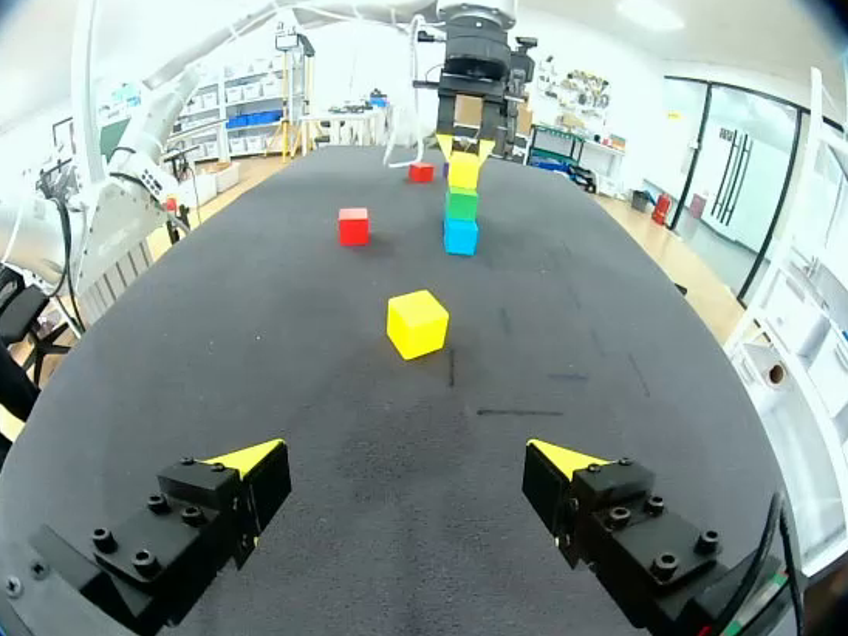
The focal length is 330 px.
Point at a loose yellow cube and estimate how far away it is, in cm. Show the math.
Location: (417, 324)
Edges: (408, 292), (427, 354)
Apparent span = √((427 - 408)² + (354 - 292)²) = 65 px
True span ≈ 4.3 cm
Depth = focal length · true span / apparent span = 330 · 4.3 / 65 = 21.8 cm
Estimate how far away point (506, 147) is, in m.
2.295
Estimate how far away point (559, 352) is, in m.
0.232
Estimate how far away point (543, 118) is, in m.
3.321
